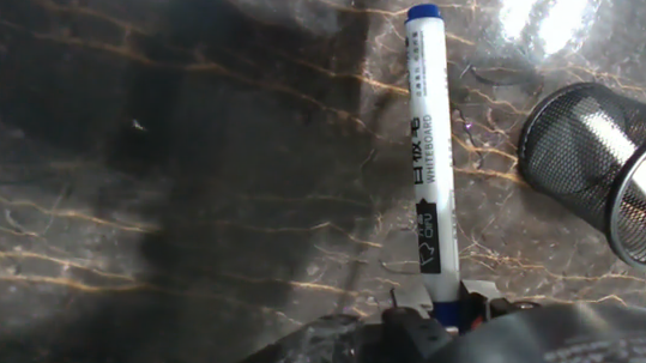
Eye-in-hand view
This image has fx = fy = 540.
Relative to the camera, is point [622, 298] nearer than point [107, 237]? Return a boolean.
false
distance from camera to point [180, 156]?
Somewhere near 318 millimeters.
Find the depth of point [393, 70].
About 322 millimeters from the camera.
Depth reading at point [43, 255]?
Roughly 326 millimeters from the viewpoint.
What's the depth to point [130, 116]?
It's about 303 millimeters away.
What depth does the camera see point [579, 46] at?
Its depth is about 340 millimeters.
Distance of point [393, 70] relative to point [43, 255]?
My estimate is 232 millimeters.
